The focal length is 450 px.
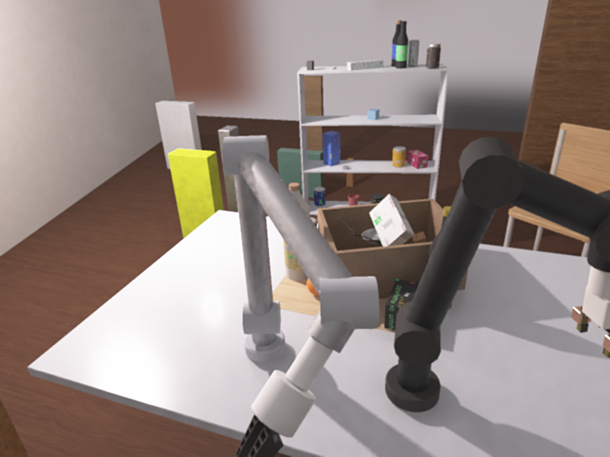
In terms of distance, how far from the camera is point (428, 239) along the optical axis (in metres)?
1.576

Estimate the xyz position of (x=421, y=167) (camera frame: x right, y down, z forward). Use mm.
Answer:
(686, -362, 2636)

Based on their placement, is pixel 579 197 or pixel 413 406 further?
pixel 413 406

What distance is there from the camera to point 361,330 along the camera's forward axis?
119.8 cm

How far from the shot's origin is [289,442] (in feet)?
2.971

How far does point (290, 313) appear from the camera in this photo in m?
1.277

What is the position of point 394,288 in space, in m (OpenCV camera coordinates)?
(0.247, 0.165, 1.232)

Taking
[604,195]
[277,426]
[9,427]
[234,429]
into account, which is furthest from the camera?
[9,427]

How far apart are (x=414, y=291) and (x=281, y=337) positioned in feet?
1.250

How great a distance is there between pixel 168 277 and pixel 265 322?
0.538m

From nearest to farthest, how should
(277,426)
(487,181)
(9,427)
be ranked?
(277,426), (487,181), (9,427)

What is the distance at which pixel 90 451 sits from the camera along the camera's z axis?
1699 mm

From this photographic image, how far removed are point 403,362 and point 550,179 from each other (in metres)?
0.464

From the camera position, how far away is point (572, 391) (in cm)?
99.2

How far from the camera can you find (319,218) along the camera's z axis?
1.471m

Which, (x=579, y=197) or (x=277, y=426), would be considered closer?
(x=277, y=426)

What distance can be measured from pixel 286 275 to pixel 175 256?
429mm

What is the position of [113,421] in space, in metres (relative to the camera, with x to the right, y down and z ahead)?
(-0.776, 0.785, 1.816)

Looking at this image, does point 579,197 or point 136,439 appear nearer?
point 579,197

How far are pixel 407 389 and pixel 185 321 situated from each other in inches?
25.09

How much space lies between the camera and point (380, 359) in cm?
110.1

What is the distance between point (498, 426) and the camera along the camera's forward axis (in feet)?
3.023

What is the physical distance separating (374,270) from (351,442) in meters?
0.497
